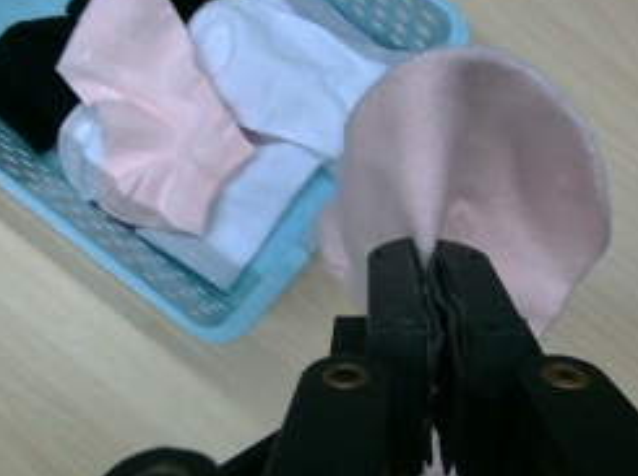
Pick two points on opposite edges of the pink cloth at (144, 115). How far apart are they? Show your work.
Physical size ≈ 14.3 cm
Opposite edges: (88, 6), (204, 230)
Apparent size = √((204 − 88)² + (230 − 6)²) = 252 px
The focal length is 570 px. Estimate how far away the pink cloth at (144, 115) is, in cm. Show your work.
Depth = focal length × physical size / apparent size = 570 × 14.3 / 252 = 32.3 cm
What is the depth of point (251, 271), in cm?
35.6
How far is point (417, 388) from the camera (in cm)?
8.1
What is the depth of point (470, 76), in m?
0.118
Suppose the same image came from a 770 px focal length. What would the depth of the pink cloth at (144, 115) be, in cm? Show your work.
Depth = focal length × physical size / apparent size = 770 × 14.3 / 252 = 43.7 cm
